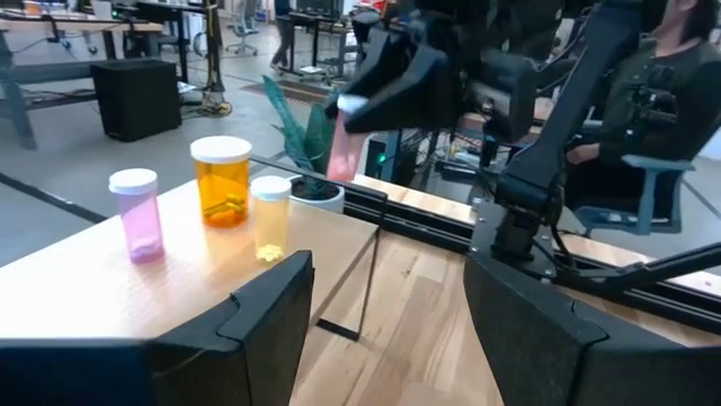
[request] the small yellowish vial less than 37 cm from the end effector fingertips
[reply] yep
